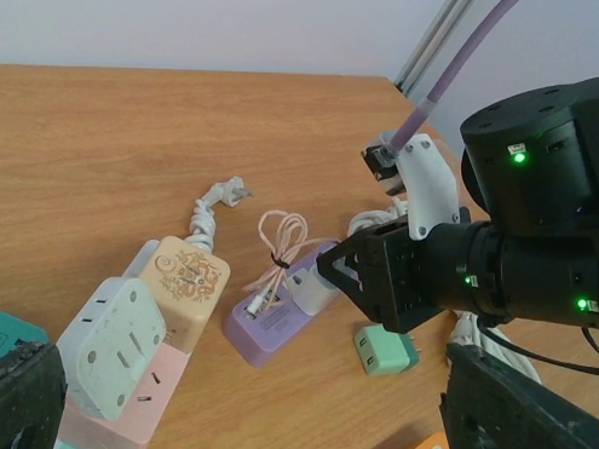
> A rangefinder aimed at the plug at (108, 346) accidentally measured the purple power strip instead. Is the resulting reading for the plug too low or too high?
Too high
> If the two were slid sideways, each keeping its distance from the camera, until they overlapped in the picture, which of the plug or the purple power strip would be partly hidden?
The purple power strip
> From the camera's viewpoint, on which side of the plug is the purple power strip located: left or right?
Right
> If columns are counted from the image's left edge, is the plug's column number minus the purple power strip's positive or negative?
Negative
